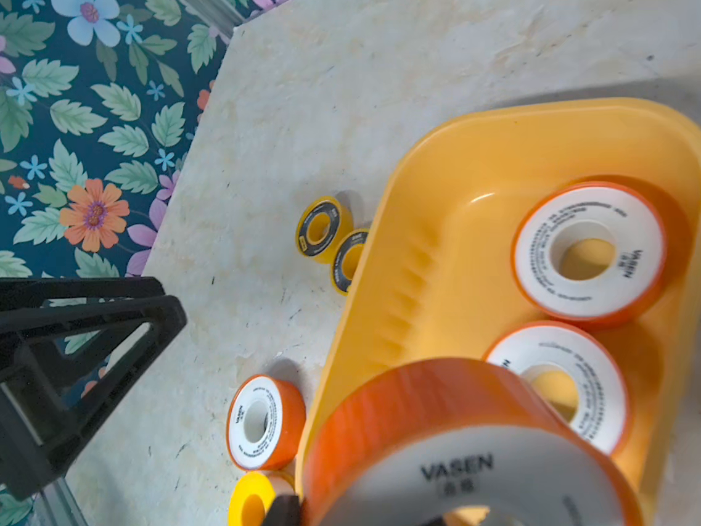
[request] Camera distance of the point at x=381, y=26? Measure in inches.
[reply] 17.5 in
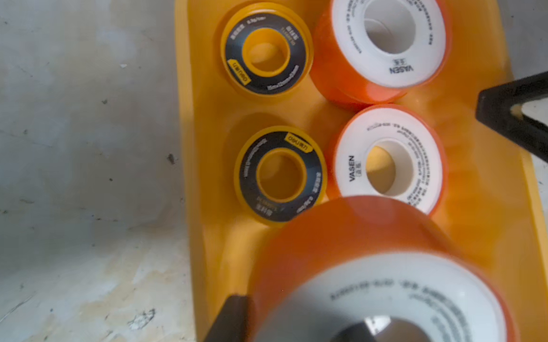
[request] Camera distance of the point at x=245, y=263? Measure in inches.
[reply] 7.5 in
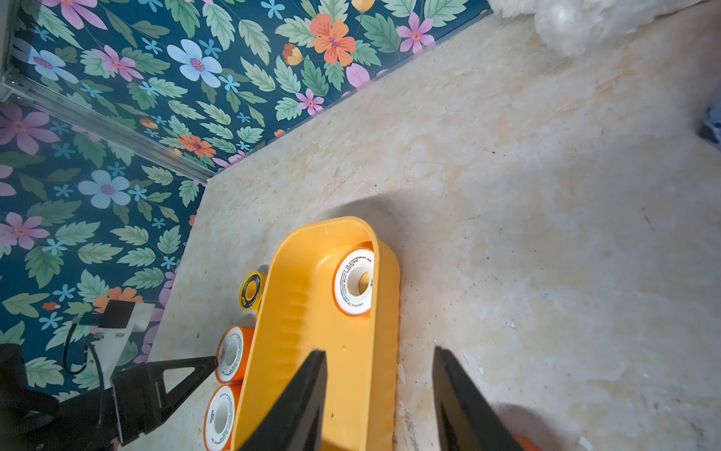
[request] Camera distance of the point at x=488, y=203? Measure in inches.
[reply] 10.0 in
